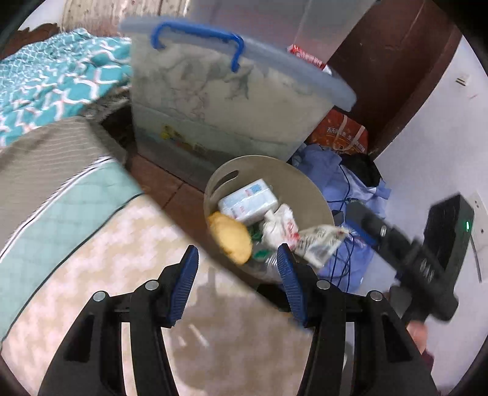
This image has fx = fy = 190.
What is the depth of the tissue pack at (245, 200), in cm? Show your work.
Physical size ≈ 6.4 cm
Endpoints: (239, 188), (256, 221)
Size in the image = sqrt((256 - 239)^2 + (221 - 188)^2) = 37 px
Depth = focal length * physical size / size in the image = 190 * 6.4 / 37 = 32.9 cm
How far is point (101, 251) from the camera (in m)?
0.139
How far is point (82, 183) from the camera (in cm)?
16.6
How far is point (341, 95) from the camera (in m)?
0.187
